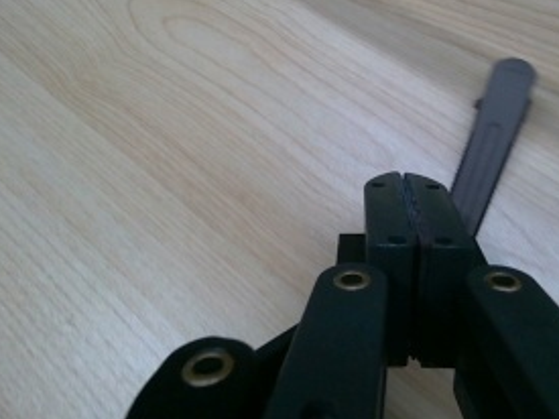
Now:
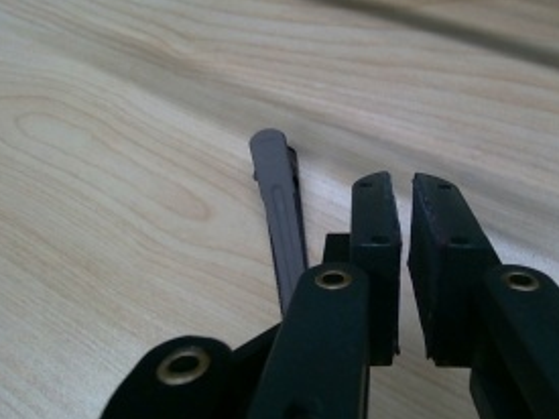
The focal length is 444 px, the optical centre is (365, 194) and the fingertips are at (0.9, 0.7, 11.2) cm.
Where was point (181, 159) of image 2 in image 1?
[358, 95]
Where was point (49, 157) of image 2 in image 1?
[200, 67]
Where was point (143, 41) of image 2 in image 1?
out of view
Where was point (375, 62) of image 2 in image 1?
out of view
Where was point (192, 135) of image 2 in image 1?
[370, 70]
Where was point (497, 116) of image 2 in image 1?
out of view
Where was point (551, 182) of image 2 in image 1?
out of view
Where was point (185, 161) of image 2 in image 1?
[363, 98]
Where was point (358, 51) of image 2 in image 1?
out of view
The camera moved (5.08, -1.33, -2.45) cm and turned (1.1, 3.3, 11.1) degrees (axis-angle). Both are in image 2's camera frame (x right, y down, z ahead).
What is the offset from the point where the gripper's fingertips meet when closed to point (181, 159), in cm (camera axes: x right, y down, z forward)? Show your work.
Same point in image 1: (358, 95)
Lens distortion: small
Corrected for the turn = (358, 95) rotated by (-1.1, -3.3, -11.1) degrees = (314, 109)
Parallax in x = 314 − 181 = 133 px
Pixels from centre = 314 − 365 = -51 px
Depth = (focal length × move right − pixels from centre × move ahead) / parallax = (444 × 5.08 − (-51) × (-2.45)) / 133 = (2255.52 − 124.95) / 133 = 2130.57 / 133 = 16.0 cm
Right of the camera = (x − centre x) × depth / focal length = (181 − 365) × 16.0 / 444 = -6.6 cm
Down from the camera = (y − centre y) × depth / focal length = (159 − 194) × 16.0 / 444 = -1.3 cm
From the fingertips = (right, down, depth) − fingertips = (-6.6, -1.3, 16.0) − (0.9, 0.7, 11.2) = (-7.5, -2.0, 4.8) cm
Would closing now pinch that exact spot? no
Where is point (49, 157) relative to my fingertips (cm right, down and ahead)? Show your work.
Same point in image 1: (200, 67)
Lens distortion: small
Corrected for the turn = (200, 67) rotated by (-1.1, -3.3, -11.1) degrees = (150, 110)
Parallax in x = 150 − 49 = 101 px
Pixels from centre = 150 − 365 = -215 px
Depth = (focal length × move right − pixels from centre × move ahead) / parallax = (444 × 5.08 − (-215) × (-2.45)) / 101 = (2255.52 − 526.75) / 101 = 1728.77 / 101 = 17.1 cm
Right of the camera = (x − centre x) × depth / focal length = (49 − 365) × 17.1 / 444 = -12.2 cm
Down from the camera = (y − centre y) × depth / focal length = (157 − 194) × 17.1 / 444 = -1.4 cm
From the fingertips = (right, down, depth) − fingertips = (-12.2, -1.4, 17.1) − (0.9, 0.7, 11.2) = (-13.1, -2.1, 5.9) cm
Would closing now pinch that exact spot? no
